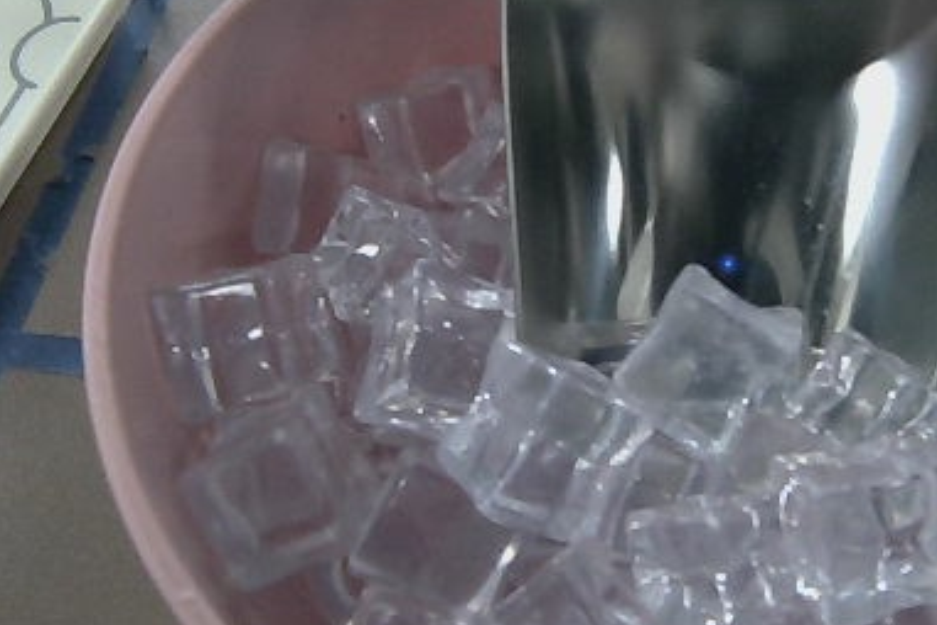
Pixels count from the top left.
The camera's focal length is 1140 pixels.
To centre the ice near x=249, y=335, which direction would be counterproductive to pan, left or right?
right
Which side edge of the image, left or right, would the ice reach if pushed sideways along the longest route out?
right
